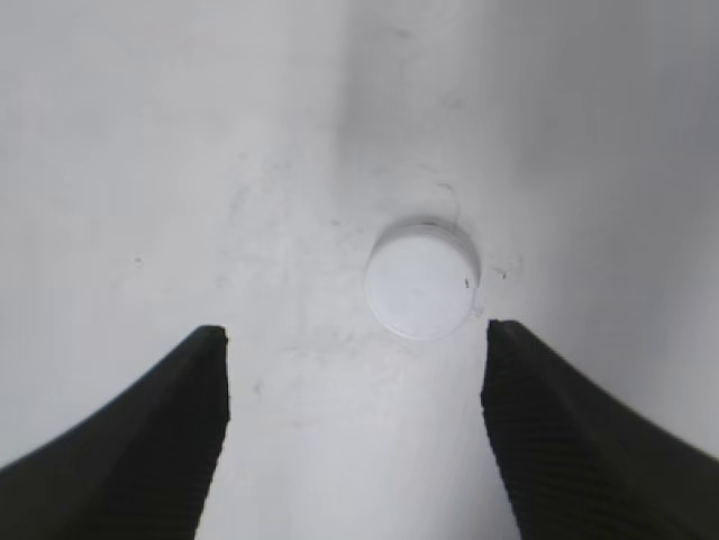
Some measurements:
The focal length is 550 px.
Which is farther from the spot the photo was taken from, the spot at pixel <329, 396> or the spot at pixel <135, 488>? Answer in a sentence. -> Looking at the spot at pixel <329, 396> and the spot at pixel <135, 488>, the one further back is the spot at pixel <329, 396>.
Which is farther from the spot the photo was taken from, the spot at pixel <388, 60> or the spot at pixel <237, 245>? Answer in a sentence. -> Looking at the spot at pixel <388, 60> and the spot at pixel <237, 245>, the one further back is the spot at pixel <237, 245>.
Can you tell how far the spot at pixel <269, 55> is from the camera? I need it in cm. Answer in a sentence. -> The spot at pixel <269, 55> lies at roughly 18.0 cm from the camera.
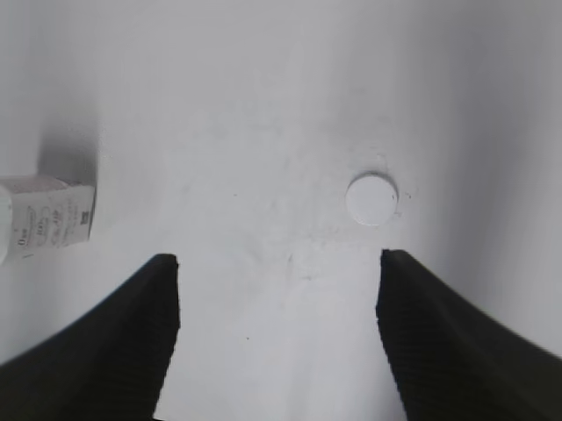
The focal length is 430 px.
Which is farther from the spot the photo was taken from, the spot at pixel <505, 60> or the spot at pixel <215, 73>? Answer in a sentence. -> Looking at the spot at pixel <505, 60> and the spot at pixel <215, 73>, the one further back is the spot at pixel <215, 73>.
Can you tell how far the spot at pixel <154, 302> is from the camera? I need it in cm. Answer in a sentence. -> The spot at pixel <154, 302> lies at roughly 9.9 cm from the camera.
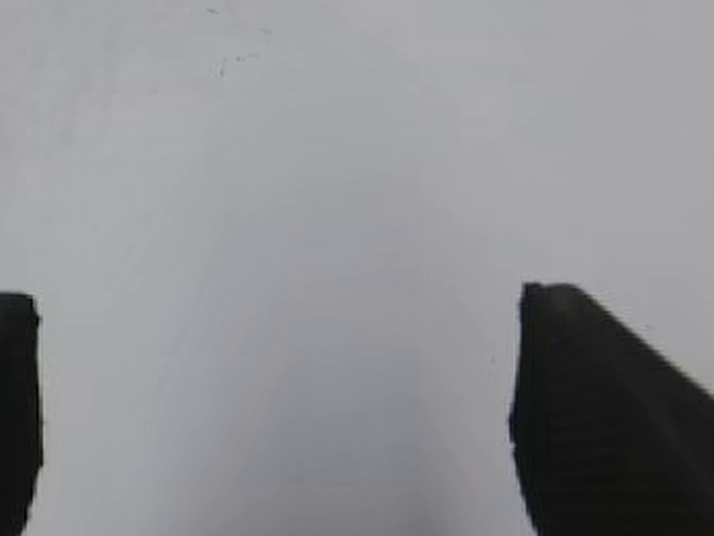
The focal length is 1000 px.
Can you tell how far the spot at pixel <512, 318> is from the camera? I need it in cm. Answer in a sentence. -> The spot at pixel <512, 318> lies at roughly 39.9 cm from the camera.
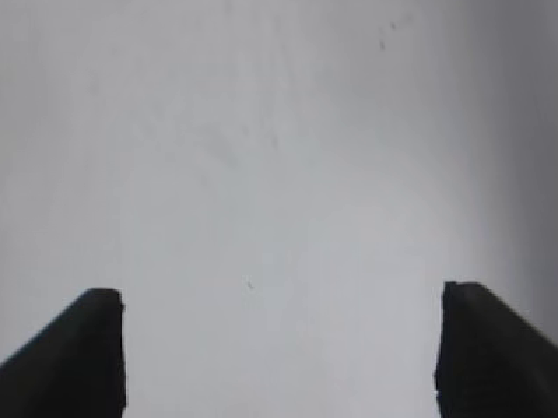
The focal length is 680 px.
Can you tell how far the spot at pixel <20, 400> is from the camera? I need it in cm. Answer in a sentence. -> The spot at pixel <20, 400> lies at roughly 8.3 cm from the camera.
